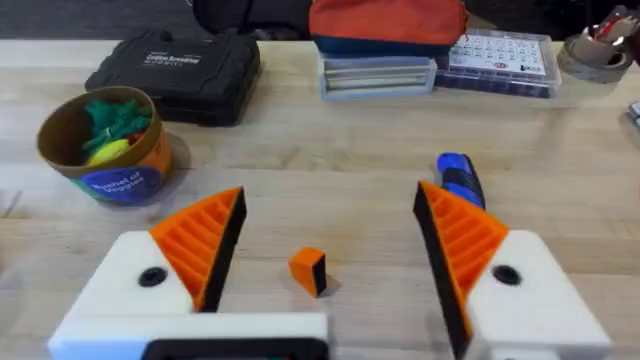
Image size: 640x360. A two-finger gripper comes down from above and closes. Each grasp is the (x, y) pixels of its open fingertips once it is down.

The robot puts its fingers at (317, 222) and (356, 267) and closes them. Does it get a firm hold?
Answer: No

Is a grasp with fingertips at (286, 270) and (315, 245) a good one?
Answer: Yes

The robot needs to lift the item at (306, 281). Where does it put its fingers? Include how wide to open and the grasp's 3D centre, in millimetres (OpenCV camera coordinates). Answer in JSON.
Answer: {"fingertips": [[286, 280], [332, 251]], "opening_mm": 55, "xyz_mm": [-15, 92, 369]}

